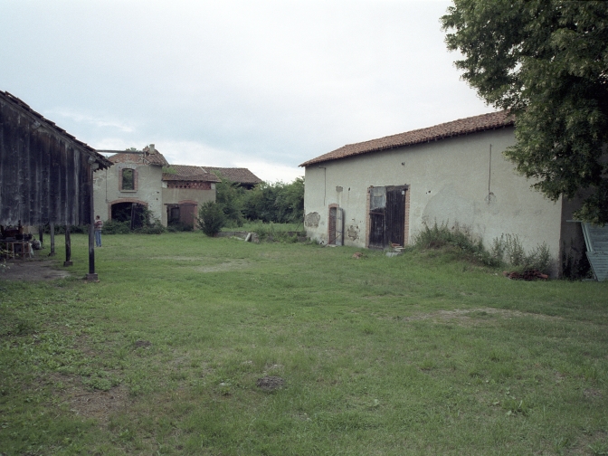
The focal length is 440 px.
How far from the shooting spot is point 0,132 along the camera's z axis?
9.48 metres

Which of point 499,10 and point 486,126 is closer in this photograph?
point 499,10

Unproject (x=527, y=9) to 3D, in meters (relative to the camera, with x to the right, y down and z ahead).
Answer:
(3.79, -3.71, 7.46)

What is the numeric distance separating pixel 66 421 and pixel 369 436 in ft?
8.39

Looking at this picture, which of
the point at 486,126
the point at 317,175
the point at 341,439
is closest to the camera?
the point at 341,439

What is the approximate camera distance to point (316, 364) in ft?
17.0

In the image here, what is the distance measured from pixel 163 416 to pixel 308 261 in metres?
11.5

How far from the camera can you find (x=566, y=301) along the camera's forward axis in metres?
9.04

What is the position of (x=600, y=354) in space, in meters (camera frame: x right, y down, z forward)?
(3.78, 1.61, 5.61)

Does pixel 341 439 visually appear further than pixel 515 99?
No

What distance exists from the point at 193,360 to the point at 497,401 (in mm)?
3325

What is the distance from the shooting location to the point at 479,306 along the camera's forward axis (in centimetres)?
859

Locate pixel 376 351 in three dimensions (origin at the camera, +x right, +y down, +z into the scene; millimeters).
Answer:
(937, 1591, 5641)

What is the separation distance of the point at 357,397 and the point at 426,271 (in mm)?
9035

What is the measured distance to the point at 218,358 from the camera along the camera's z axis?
17.3 feet

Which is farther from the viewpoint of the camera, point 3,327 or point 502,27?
point 502,27

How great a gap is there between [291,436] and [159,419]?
1189 millimetres

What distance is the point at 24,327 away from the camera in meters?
6.13

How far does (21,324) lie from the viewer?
618cm

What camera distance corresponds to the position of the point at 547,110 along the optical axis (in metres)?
7.36

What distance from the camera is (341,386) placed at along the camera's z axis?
453cm

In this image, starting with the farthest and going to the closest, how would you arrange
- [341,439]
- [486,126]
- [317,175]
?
[317,175], [486,126], [341,439]

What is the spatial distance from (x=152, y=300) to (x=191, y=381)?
4107 mm
